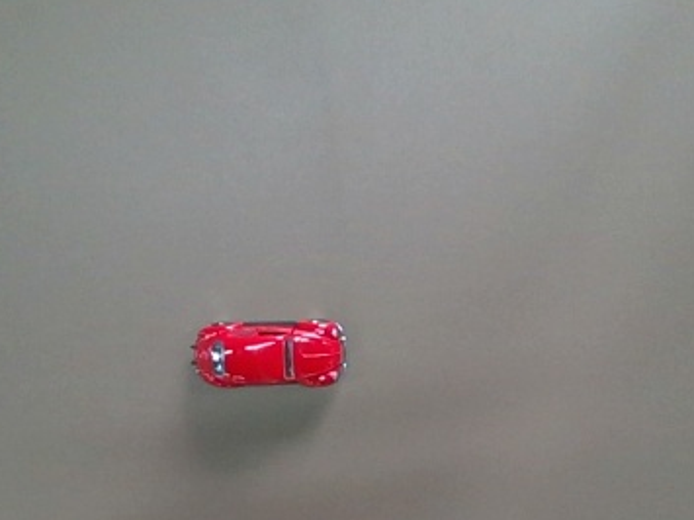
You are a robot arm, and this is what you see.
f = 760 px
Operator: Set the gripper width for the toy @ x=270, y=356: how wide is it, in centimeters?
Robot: Just about 4.3 centimeters.
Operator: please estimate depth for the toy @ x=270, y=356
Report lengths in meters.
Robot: Roughly 0.532 meters from the viewpoint.
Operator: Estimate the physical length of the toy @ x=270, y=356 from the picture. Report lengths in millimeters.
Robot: I'd guess 107 millimeters.
